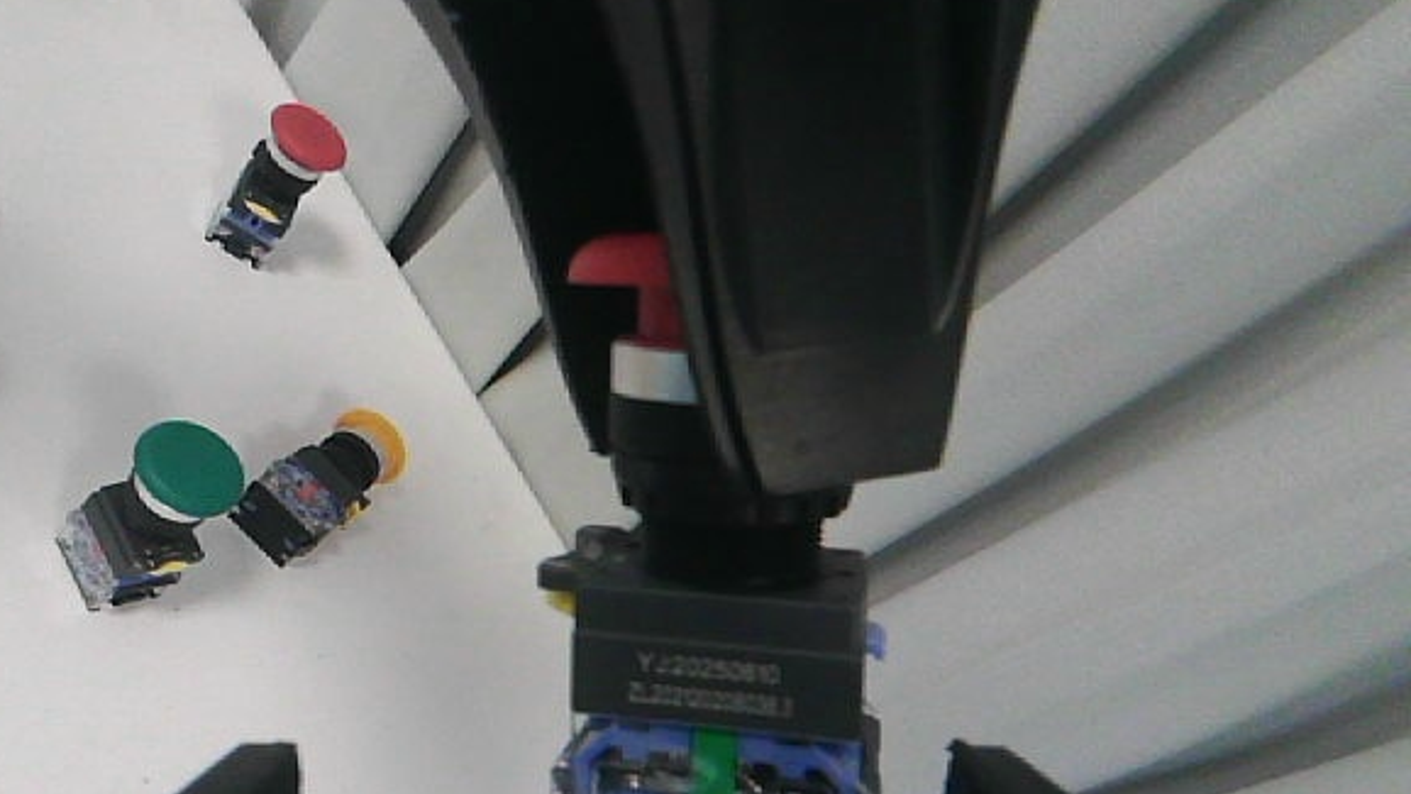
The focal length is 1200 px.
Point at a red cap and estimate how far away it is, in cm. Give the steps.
Pixel: (306, 135)
Endpoints: (278, 107), (338, 167)
Apparent size = sqrt((338 - 278)^2 + (167 - 107)^2) = 85 px
True size ≈ 3.7 cm
Depth = focal length * true size / apparent size = 1200 * 3.7 / 85 = 52.2 cm
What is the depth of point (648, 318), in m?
0.132
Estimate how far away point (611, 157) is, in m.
0.146
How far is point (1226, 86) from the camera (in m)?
0.431
